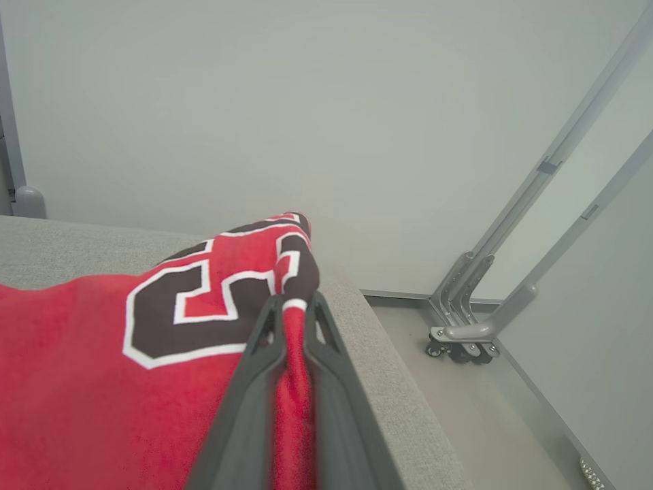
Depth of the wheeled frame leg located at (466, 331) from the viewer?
0.864 metres

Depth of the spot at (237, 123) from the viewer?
0.522 metres

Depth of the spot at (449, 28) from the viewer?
0.543 metres

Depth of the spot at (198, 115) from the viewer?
0.498 metres

